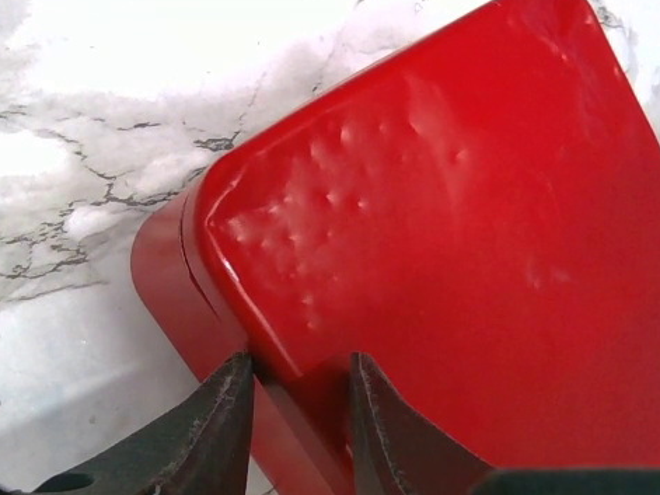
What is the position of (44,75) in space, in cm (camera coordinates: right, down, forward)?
(-8.8, -5.3, 19.0)

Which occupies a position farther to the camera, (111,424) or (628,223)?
(628,223)

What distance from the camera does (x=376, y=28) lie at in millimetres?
261

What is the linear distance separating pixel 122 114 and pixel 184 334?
7.6 centimetres

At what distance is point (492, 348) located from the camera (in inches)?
6.87

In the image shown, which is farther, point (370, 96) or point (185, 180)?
point (185, 180)

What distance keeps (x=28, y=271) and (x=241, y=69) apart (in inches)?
4.05

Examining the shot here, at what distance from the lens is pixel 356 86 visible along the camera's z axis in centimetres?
16.4

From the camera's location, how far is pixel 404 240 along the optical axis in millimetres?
163

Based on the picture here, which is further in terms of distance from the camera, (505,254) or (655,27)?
(655,27)

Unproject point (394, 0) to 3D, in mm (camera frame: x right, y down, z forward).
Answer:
(28, -106, 269)

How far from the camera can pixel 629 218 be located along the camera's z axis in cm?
21.7

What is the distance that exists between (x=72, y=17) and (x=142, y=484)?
0.173 metres

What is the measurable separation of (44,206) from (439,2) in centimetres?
19.5

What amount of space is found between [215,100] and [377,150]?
0.265ft

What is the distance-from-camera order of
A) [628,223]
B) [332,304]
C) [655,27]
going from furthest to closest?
[655,27] → [628,223] → [332,304]

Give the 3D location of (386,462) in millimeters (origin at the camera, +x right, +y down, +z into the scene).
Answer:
(8, 29, 80)

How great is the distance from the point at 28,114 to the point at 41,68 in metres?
0.016

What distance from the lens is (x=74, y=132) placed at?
0.629ft

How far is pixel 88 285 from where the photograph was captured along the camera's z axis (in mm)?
186

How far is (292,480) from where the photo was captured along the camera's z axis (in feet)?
0.602

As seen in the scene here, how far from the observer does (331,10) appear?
0.250 m

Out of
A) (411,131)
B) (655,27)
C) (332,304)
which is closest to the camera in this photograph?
(332,304)
